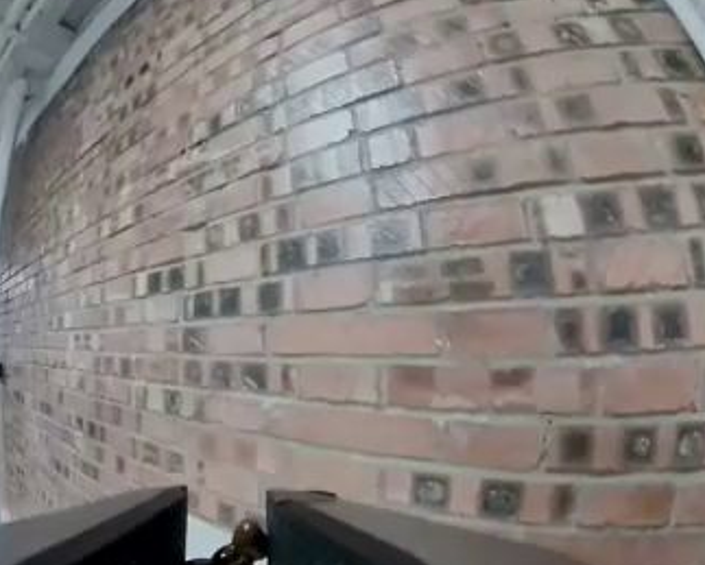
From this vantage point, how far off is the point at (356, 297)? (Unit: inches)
17 inches

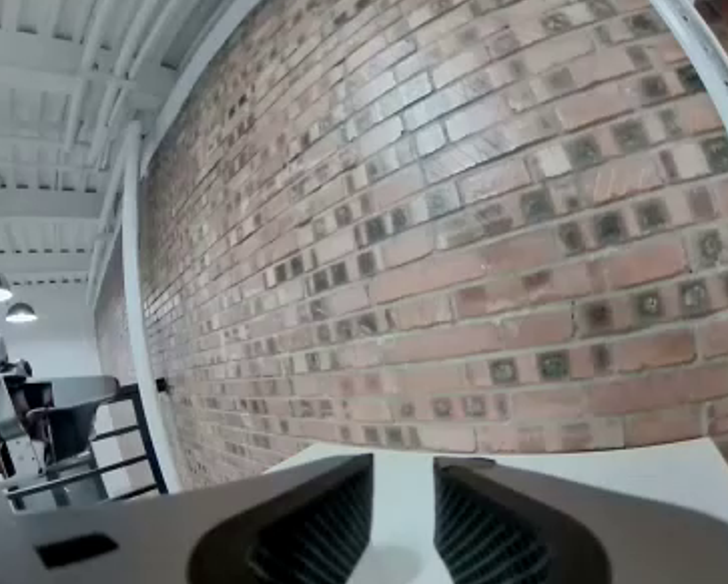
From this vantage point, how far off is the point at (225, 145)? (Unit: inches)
41 inches

